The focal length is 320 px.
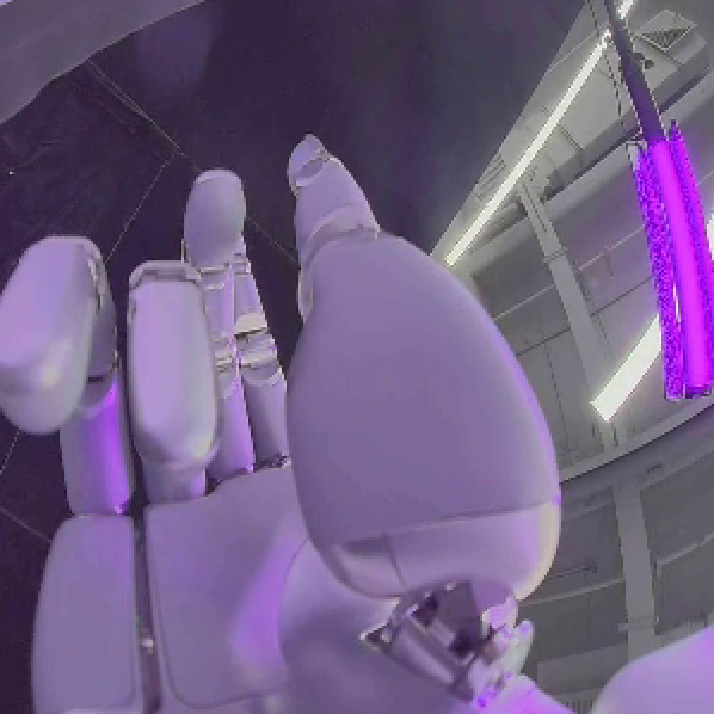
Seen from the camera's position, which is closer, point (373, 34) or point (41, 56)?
point (41, 56)

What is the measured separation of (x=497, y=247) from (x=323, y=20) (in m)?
2.99

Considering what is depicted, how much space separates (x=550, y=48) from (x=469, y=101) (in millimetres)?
552

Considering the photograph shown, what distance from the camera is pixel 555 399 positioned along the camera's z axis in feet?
7.70

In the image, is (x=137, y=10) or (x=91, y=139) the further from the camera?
(x=91, y=139)

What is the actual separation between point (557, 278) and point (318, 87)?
7.032ft

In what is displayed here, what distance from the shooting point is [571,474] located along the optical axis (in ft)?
4.92

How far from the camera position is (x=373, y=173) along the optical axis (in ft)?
3.73

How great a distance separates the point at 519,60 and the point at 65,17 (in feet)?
5.16

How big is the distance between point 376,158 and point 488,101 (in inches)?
22.41

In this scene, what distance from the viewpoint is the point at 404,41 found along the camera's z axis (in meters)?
0.88

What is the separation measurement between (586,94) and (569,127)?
38.7 centimetres

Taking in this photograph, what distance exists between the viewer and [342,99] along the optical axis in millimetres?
931

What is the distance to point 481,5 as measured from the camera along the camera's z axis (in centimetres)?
88.5

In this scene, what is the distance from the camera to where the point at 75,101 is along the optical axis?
0.46 m

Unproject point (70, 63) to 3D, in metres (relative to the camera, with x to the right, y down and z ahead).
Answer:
(-0.307, -0.240, 0.190)

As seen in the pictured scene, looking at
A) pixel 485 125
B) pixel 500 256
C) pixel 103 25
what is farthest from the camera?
pixel 500 256

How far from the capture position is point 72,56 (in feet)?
0.62

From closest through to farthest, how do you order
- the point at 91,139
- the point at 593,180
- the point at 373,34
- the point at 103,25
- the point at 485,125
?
1. the point at 103,25
2. the point at 91,139
3. the point at 373,34
4. the point at 485,125
5. the point at 593,180

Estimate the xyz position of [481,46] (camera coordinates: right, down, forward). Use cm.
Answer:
(53.8, -94.5, 98.3)

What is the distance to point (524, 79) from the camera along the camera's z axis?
1.13 metres

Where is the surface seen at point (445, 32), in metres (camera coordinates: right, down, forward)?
(0.364, -0.923, 0.908)

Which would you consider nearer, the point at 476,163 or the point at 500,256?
the point at 476,163
